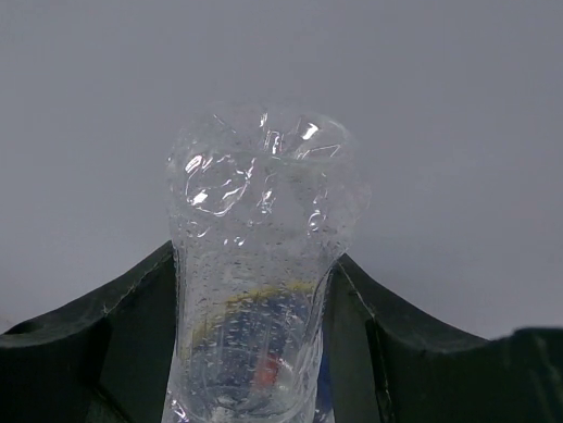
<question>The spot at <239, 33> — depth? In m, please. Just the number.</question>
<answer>0.304</answer>
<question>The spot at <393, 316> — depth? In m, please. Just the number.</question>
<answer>0.084</answer>
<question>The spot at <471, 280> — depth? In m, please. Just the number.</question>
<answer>0.461</answer>
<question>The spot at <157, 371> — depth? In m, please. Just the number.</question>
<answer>0.107</answer>
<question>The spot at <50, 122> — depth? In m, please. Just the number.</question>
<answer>0.389</answer>
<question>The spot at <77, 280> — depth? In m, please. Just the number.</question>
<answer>0.583</answer>
